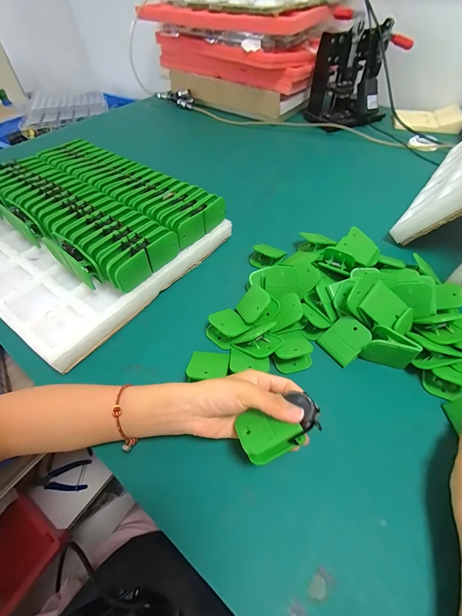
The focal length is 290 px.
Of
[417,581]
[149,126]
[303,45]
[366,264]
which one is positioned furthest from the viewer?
[149,126]

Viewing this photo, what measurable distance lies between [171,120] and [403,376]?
993 mm

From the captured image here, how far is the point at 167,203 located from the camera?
471 millimetres

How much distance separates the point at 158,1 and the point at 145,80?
21.1 cm

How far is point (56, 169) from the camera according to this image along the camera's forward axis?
0.547 m

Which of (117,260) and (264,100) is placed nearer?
(117,260)

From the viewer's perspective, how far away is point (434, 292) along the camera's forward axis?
1.288 ft

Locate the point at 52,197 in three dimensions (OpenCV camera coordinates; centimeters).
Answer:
(-29.6, -18.2, 47.7)

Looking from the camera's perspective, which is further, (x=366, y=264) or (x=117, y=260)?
(x=366, y=264)

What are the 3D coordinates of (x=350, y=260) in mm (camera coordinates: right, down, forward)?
(179, -72, 434)

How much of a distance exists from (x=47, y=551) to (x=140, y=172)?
2.250ft

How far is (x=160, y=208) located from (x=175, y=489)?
0.385 meters

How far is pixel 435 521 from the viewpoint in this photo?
264 millimetres

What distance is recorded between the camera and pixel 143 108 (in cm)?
93.9

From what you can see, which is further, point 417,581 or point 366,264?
point 366,264

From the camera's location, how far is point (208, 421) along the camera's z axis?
281mm

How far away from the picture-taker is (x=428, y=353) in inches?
13.74

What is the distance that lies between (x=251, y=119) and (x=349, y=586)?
3.299 feet

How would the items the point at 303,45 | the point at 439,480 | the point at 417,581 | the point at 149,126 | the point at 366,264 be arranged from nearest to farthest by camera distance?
the point at 417,581
the point at 439,480
the point at 366,264
the point at 303,45
the point at 149,126

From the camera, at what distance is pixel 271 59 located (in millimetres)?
731

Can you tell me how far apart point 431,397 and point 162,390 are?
30.9cm

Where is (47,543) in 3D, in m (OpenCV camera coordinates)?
(-0.321, 0.411, 0.504)

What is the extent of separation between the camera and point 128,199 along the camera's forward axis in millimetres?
484
